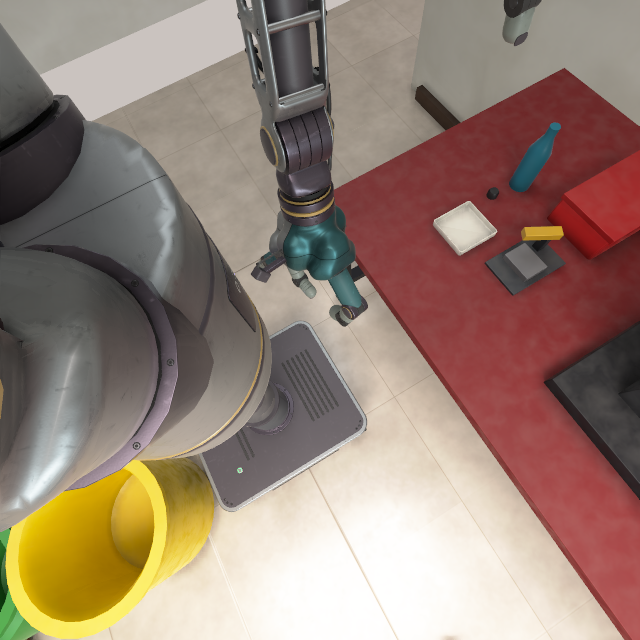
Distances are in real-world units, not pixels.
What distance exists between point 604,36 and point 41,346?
1885mm

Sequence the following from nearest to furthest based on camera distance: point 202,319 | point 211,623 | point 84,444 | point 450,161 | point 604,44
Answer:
point 84,444, point 202,319, point 450,161, point 604,44, point 211,623

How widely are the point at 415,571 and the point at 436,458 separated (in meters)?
0.441

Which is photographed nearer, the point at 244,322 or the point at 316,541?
the point at 244,322

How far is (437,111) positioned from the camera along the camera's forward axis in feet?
7.115

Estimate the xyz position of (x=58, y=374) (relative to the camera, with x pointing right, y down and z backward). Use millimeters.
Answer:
(-129, 27, -177)

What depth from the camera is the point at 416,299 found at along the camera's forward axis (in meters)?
1.002

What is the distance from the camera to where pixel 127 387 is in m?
0.221

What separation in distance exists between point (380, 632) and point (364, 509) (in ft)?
1.389

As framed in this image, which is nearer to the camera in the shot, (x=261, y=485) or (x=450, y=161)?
(x=450, y=161)

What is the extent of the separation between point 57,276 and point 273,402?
3.358 ft

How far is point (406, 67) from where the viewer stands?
2401 millimetres

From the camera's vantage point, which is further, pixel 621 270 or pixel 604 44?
pixel 604 44

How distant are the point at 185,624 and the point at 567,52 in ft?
8.927

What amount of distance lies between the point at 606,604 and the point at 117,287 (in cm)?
107.2

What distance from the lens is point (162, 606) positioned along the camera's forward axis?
1.468 metres

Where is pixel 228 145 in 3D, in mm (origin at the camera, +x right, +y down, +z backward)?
(-583, -1112, -2293)

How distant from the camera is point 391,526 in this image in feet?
4.917

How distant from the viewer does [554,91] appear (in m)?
1.218

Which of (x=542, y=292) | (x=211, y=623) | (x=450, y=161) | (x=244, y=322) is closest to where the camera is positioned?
(x=244, y=322)

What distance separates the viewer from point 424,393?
1.671 m

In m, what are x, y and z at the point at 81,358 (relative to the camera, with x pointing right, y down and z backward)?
(-0.121, 0.020, -0.182)

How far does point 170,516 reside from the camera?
46.93 inches
